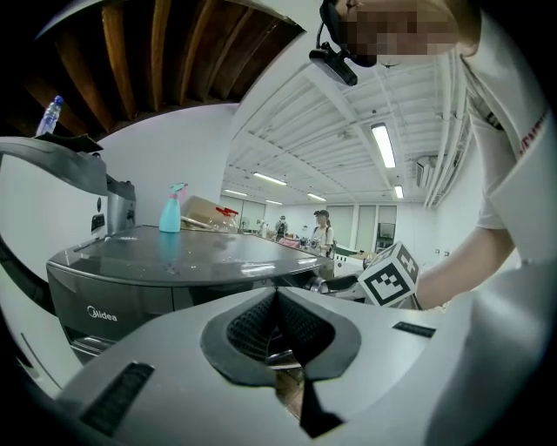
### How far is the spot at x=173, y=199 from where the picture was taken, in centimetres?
43 cm.

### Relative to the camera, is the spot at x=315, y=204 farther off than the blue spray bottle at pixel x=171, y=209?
Yes.

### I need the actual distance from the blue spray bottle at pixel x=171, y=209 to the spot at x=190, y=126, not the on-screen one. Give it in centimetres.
145 cm.

